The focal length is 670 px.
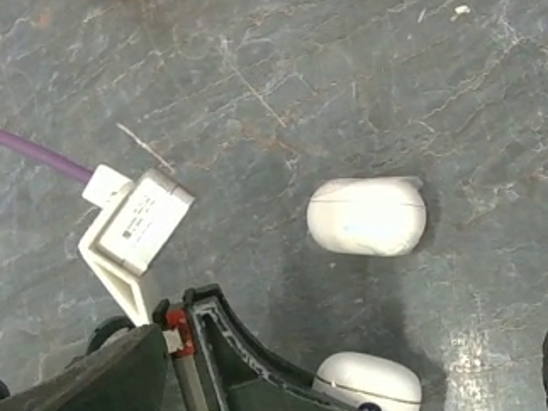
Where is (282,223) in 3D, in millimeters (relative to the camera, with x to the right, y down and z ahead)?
(6, 11, 397)

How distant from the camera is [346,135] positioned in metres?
0.38

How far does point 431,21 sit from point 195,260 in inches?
8.01

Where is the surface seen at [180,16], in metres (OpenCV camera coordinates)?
(-0.062, -0.129, 0.475)

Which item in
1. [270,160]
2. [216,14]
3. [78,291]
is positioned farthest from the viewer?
[78,291]

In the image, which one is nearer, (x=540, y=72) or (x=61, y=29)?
(x=540, y=72)

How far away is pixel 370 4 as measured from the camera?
1.275 feet

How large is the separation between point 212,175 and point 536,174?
0.672ft

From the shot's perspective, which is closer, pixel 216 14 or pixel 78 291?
pixel 216 14

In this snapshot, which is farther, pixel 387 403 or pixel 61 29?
pixel 61 29

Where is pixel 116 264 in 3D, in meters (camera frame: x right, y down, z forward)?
(-0.062, 0.024, 0.275)

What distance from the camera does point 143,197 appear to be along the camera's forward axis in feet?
0.91

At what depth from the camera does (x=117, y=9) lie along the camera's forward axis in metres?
0.51

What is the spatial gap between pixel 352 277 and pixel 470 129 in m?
0.10

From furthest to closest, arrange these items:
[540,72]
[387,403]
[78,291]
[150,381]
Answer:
[78,291] → [540,72] → [387,403] → [150,381]

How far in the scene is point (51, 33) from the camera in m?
0.55

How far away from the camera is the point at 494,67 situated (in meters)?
0.34

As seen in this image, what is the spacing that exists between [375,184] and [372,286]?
5.7cm

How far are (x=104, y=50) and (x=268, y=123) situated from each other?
168 millimetres

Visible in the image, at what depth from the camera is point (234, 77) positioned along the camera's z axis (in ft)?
1.44

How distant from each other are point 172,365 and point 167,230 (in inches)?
2.16

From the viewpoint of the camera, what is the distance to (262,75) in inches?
16.74

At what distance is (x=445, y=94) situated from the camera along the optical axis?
0.35 meters
